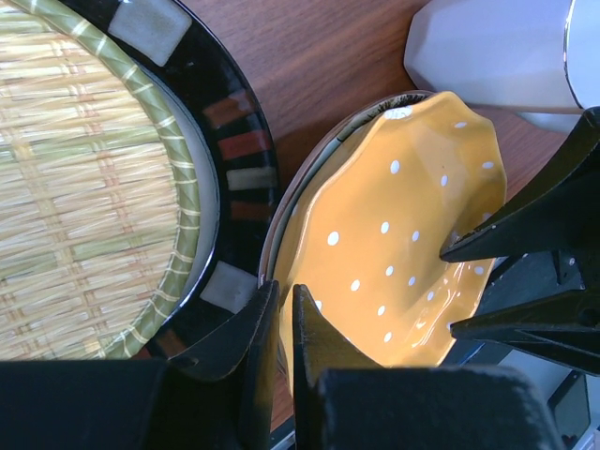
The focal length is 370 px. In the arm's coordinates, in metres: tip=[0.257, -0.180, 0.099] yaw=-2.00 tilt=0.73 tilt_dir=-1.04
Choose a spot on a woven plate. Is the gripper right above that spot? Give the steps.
Woven plate: at (100, 208)
Where the gripper would land: (233, 242)
Gap right in the picture ≈ -0.063 m
Gap up in the picture ≈ 0.028 m
Picture right, in the arm's axes = (cos(yaw), sin(yaw)) = (cos(-2.00), sin(-2.00)) = (-0.416, -0.909)
Picture up, in the arm's axes = (-sin(yaw), cos(yaw)) = (0.909, -0.416)
Move = gap right · picture right + gap up · picture up = -0.063 · (-0.416, -0.909) + 0.028 · (0.909, -0.416) = (0.052, 0.046) m
Goal = tip + move = (0.257, -0.180) + (0.052, 0.046) = (0.309, -0.134) m
Length of the move = √(0.052² + 0.046²) = 0.069 m
Lined up (within 0.02 m)? 0.069 ≥ 0.02, so no
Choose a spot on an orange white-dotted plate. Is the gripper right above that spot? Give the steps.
Orange white-dotted plate: at (417, 177)
Where the gripper would land: (233, 242)
Gap right in the picture ≈ 0.097 m
Gap up in the picture ≈ 0.037 m
Picture right, in the arm's axes = (cos(yaw), sin(yaw)) = (cos(-2.00), sin(-2.00)) = (-0.416, -0.909)
Picture up, in the arm's axes = (-sin(yaw), cos(yaw)) = (0.909, -0.416)
Move = gap right · picture right + gap up · picture up = 0.097 · (-0.416, -0.909) + 0.037 · (0.909, -0.416) = (-0.007, -0.104) m
Goal = tip + move = (0.257, -0.180) + (-0.007, -0.104) = (0.250, -0.284) m
Length of the move = √((-0.007)² + (-0.104)²) = 0.104 m
Lined up (within 0.02 m)? 0.104 ≥ 0.02, so no
